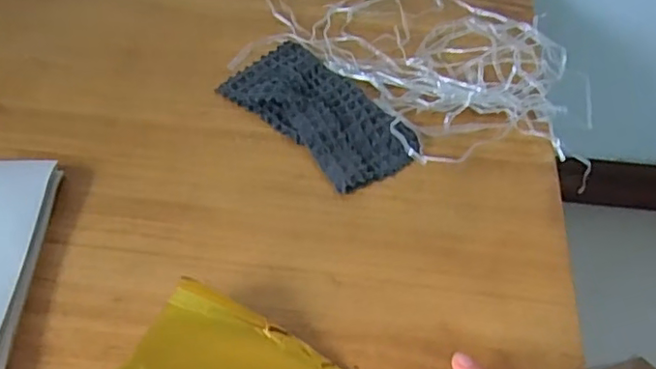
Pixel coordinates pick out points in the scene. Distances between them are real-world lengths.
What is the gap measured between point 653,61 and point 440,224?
85.4 centimetres

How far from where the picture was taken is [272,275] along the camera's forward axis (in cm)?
45.3

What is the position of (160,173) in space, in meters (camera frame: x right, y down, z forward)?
(-0.146, -0.010, 0.511)

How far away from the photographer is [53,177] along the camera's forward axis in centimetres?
48.5

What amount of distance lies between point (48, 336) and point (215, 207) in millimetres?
156

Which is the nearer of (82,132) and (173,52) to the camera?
(82,132)

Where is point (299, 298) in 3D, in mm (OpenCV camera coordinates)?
(-21, 86, 440)

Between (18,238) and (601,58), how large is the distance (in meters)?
1.151

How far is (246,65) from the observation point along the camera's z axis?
1.930ft

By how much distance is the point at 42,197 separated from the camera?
46.4 cm

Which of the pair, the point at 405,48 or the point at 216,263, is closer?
the point at 216,263

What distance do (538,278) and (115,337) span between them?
0.314 meters

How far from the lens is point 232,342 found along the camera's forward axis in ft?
1.327

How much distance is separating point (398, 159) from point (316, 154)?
0.072 m

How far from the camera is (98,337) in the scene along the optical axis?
1.364 ft

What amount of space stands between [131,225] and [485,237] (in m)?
0.285

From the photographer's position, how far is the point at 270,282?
1.473 feet

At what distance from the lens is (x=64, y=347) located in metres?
0.409

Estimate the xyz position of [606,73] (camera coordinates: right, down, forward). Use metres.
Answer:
(0.560, -0.223, 1.186)

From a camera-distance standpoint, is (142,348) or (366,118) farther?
(366,118)

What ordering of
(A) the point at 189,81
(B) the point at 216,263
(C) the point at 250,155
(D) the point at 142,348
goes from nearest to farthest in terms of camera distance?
(D) the point at 142,348 → (B) the point at 216,263 → (C) the point at 250,155 → (A) the point at 189,81

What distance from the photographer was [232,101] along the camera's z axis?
560 mm

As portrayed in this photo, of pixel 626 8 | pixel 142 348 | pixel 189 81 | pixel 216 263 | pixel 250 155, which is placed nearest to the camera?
pixel 142 348
